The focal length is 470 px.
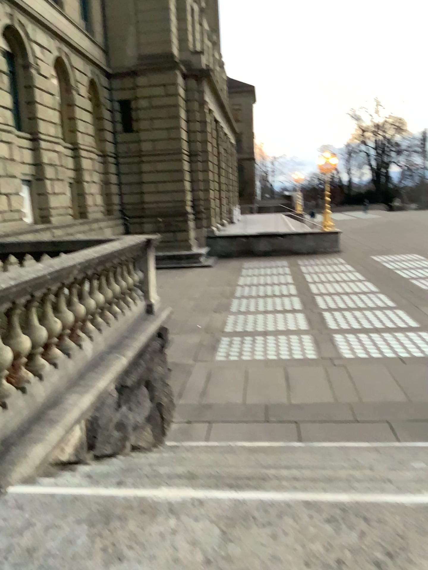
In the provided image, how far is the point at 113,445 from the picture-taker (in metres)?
4.54

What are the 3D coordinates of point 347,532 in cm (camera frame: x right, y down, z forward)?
(62, 116, 217)

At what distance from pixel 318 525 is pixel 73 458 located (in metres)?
2.20

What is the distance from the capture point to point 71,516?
238 cm

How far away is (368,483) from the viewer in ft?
11.1

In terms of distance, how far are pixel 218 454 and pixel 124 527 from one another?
6.76 feet

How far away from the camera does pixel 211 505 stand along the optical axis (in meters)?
2.40

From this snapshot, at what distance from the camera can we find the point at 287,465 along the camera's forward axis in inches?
153

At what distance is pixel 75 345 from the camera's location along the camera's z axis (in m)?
4.40

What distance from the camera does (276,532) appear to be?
7.16 ft

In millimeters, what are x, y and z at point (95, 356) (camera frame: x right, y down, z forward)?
(-1153, 764, 4656)

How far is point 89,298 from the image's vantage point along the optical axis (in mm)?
4781

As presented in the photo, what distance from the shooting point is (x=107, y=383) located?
4.43 metres

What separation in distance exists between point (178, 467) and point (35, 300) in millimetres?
1745

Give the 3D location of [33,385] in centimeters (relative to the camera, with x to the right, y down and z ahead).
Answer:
(-136, 80, 357)
